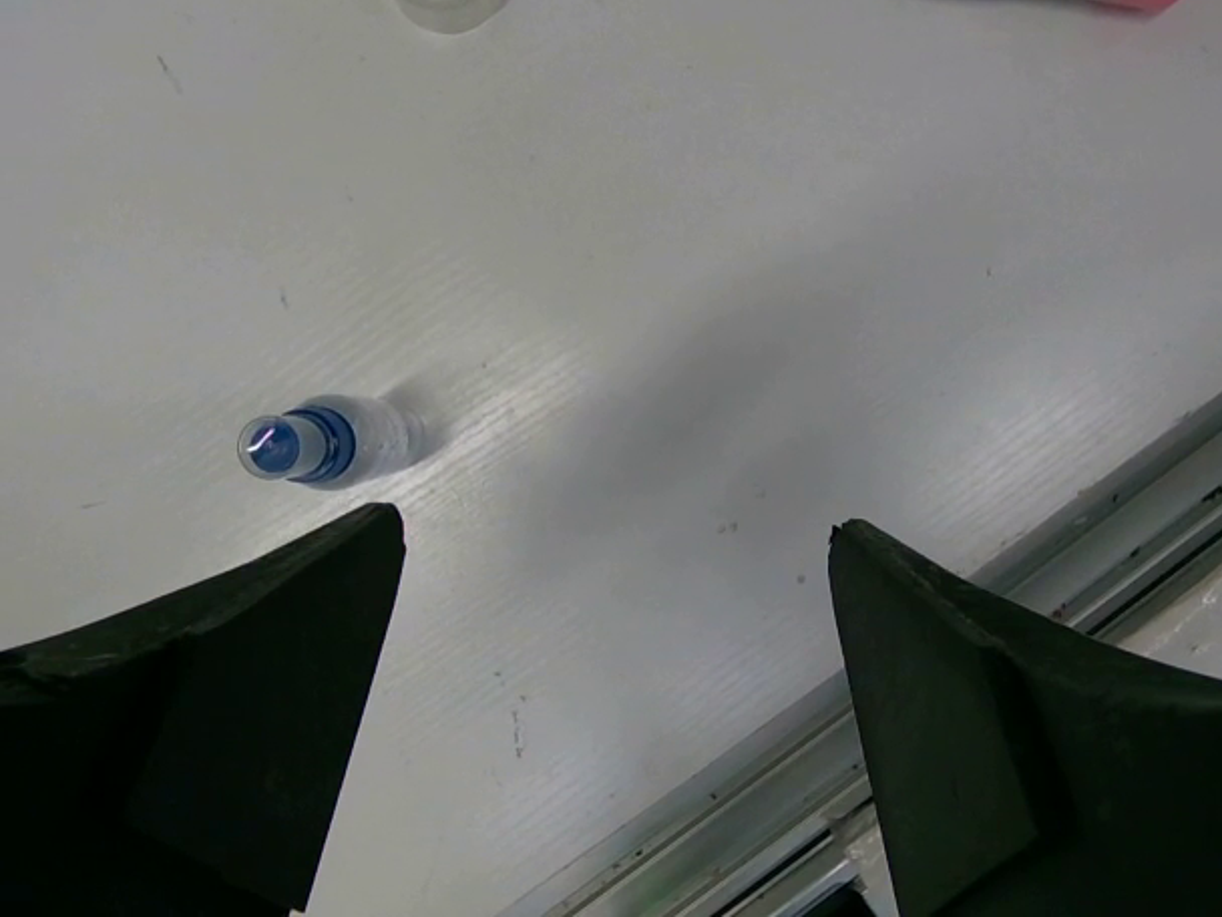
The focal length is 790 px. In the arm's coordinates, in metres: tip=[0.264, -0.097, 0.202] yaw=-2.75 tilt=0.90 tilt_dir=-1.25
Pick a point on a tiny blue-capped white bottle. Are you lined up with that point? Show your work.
Tiny blue-capped white bottle: at (336, 443)
Where the gripper would land if lowered vertically: (593, 485)
Offset right in the image ≈ -0.077 m
Offset up in the image ≈ 0.017 m
Image right, in the arm's axes = (cos(yaw), sin(yaw)) = (cos(-2.75), sin(-2.75)) = (-0.924, -0.382)
Image up, in the arm's axes = (-sin(yaw), cos(yaw)) = (0.382, -0.924)
Move = offset right × image right + offset up × image up = -0.077 × (-0.924, -0.382) + 0.017 × (0.382, -0.924) = (0.078, 0.014) m
Goal = tip + move = (0.264, -0.097) + (0.078, 0.014) = (0.342, -0.083) m
Length of the move = √(0.078² + 0.014²) = 0.079 m
Lined up (within 0.02 m)? 0.079 ≥ 0.02, so no
